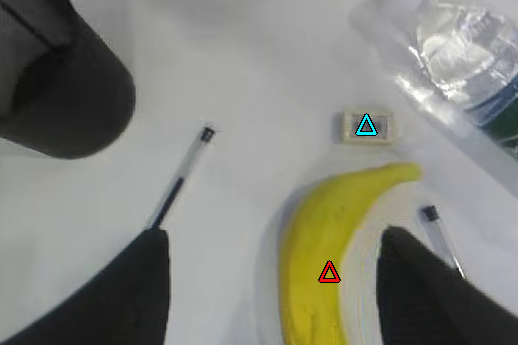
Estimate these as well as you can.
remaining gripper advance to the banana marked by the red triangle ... 13 cm
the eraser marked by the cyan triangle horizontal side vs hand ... right
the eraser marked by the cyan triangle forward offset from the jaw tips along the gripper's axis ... 20 cm
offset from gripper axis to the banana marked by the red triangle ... 3 cm to the right, then 10 cm down
